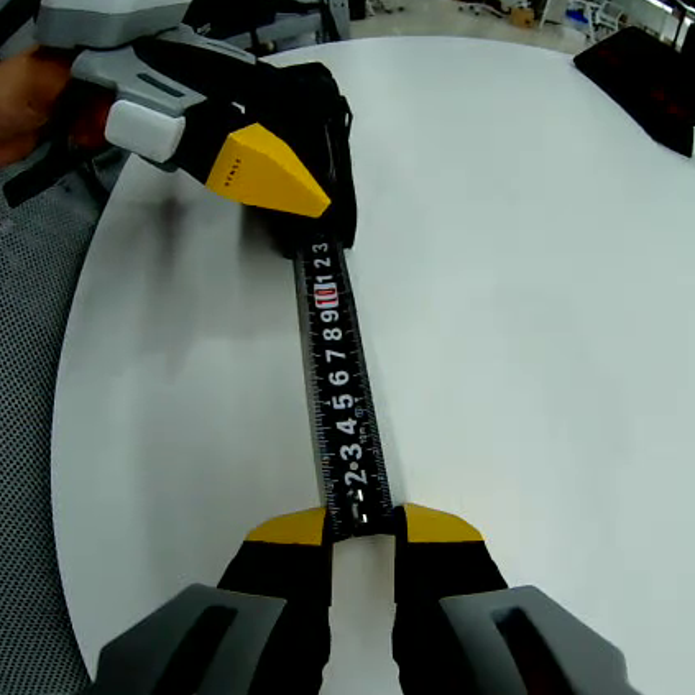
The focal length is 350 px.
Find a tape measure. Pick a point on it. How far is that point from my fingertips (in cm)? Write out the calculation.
Where the fingertips would meet: at (375, 492), depth ≈ 12.5 cm
Tape measure: at (359, 506), depth ≈ 10.5 cm
Ahead = object depth − fingertip depth = 10.5 − 12.5 = -2.0 cm
Right of the fingertips ≈ -0.6 cm
Down from the fingertips ≈ -0.5 cm
Total distance = √(ahead² + right² + down²) = √((-2.0)² + (-0.6)² + (-0.5)²) = 2.1 cm
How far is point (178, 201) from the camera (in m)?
0.218
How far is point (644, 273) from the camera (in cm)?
16.1
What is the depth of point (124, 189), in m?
0.240
